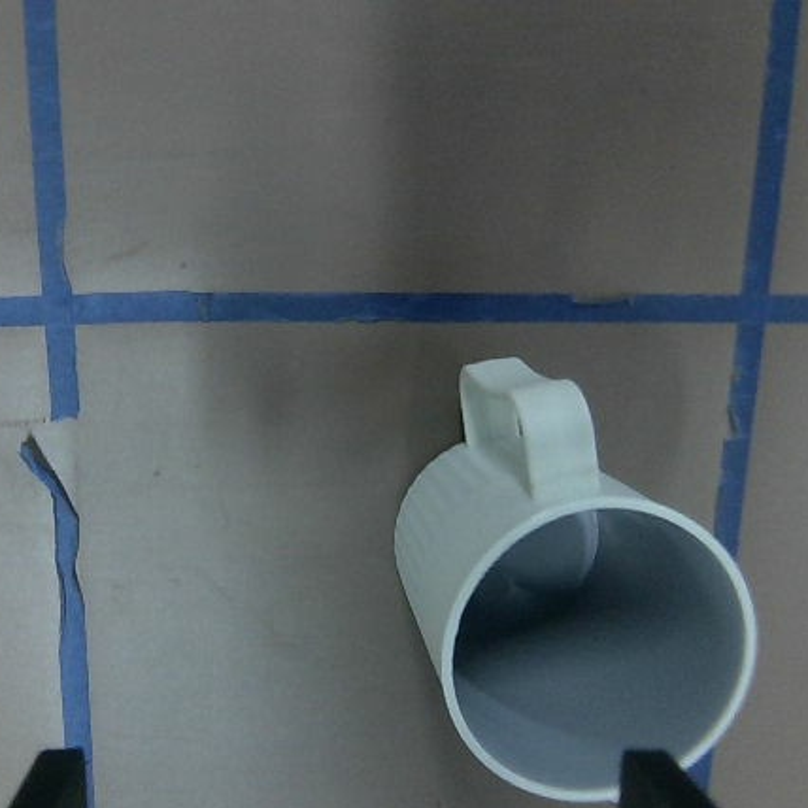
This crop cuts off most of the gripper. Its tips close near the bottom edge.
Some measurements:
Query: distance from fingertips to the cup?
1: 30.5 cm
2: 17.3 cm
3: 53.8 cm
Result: 2
